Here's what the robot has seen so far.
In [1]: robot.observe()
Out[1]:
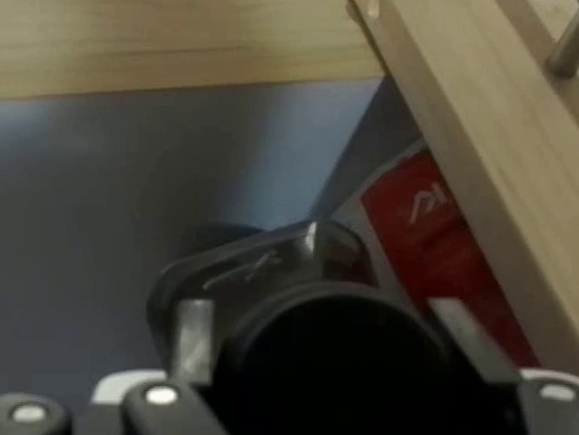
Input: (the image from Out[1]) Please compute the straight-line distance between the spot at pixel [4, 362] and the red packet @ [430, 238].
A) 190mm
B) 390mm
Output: A
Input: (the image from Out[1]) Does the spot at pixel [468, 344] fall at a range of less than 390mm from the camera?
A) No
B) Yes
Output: B
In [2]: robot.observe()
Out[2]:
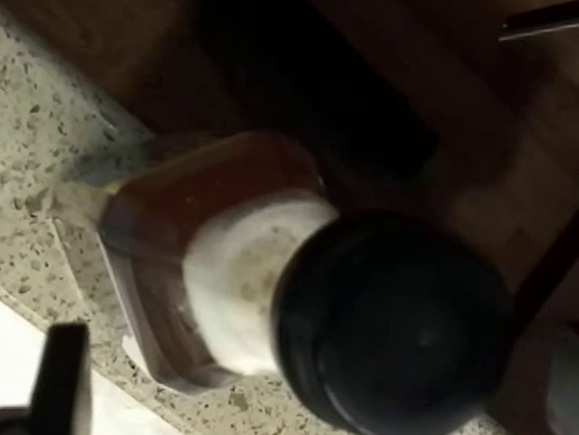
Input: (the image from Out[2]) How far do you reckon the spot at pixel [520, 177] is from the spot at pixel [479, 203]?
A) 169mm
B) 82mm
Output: B
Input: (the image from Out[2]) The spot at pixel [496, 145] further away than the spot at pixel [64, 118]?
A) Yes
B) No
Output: A
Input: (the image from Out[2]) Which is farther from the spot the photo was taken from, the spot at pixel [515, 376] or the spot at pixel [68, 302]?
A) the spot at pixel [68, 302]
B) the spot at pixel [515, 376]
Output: B
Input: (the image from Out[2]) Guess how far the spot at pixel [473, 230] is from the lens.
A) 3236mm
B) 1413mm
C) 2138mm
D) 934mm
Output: B
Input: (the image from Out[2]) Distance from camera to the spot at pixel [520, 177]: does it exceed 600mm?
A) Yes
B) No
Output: A
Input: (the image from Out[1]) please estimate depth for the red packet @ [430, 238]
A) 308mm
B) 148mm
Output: A
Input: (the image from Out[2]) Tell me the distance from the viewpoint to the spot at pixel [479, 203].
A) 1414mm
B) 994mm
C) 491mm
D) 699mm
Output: A
